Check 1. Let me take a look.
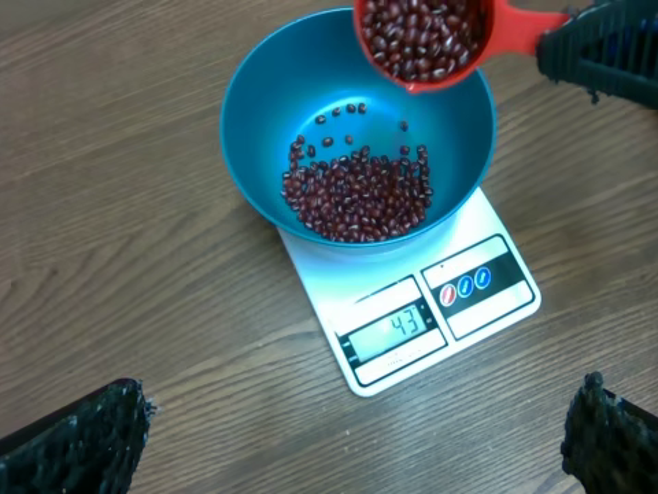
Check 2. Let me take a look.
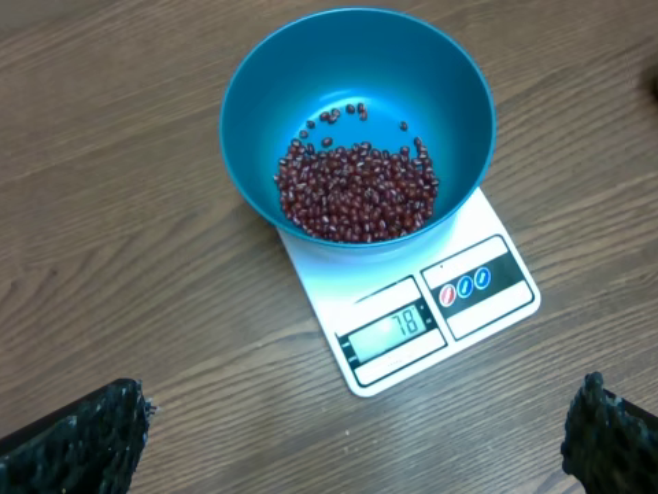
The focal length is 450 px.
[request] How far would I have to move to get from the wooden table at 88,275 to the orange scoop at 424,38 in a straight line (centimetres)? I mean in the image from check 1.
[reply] 30.8
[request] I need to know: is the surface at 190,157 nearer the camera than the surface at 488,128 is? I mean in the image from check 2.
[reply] no
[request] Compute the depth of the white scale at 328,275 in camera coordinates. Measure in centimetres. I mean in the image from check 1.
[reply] 32.3
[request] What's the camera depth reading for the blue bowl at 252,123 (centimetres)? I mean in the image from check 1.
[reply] 30.7
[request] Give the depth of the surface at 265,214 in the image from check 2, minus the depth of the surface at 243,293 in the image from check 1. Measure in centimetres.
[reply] -9.5
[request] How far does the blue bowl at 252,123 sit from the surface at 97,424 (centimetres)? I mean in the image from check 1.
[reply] 25.2
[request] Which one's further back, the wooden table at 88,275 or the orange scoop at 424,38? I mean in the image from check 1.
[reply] wooden table
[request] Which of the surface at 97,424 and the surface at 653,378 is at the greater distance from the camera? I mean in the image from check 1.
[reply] surface at 653,378
